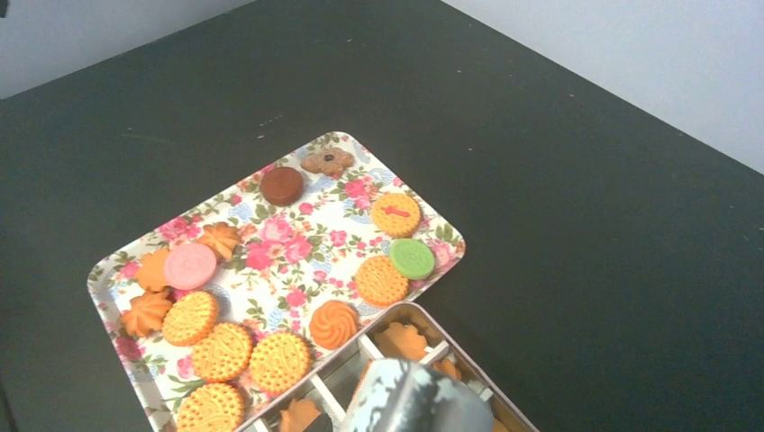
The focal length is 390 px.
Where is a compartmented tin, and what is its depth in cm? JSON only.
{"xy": [332, 400], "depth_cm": 26.3}
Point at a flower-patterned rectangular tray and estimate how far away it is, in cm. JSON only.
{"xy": [311, 238], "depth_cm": 38.7}
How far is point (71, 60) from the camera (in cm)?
57.2
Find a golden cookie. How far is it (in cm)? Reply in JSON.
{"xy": [192, 315], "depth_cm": 32.4}
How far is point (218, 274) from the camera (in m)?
0.36
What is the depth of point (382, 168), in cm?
43.0
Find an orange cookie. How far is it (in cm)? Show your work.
Location: (221, 355)
Edges: (206, 336), (240, 373)
Apparent span = √((240 − 206)² + (373 − 336)²) = 50 px
Physical span ≈ 4.2 cm
Distance from the camera = focal length × physical span / apparent span = 390 × 4.2 / 50 = 32.8 cm
